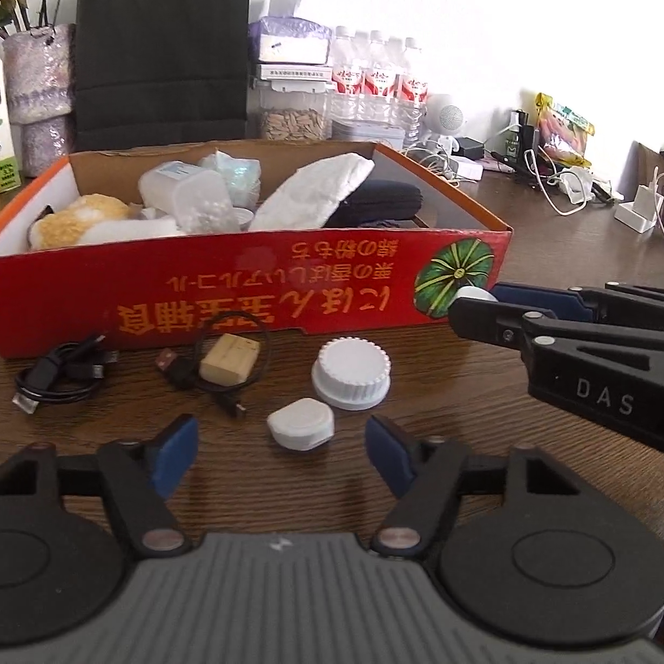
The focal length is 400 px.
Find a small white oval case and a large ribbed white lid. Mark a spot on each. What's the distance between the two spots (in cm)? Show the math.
Small white oval case: at (300, 424), depth ≈ 17.3 cm
Large ribbed white lid: at (349, 375), depth ≈ 19.4 cm
Offset across the image ≈ 3.1 cm
Depth offset = 19.4 - 17.3 = 2.1 cm
Distance = √(offset across the image² + depth offset²) = √(3.1² + 2.1²) = 3.7 cm
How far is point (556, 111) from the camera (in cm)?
64.0
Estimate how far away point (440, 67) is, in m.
0.60
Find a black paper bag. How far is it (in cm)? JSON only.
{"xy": [163, 48], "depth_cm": 45.0}
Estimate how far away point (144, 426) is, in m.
0.18
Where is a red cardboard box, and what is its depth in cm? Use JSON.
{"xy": [230, 297], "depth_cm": 21.1}
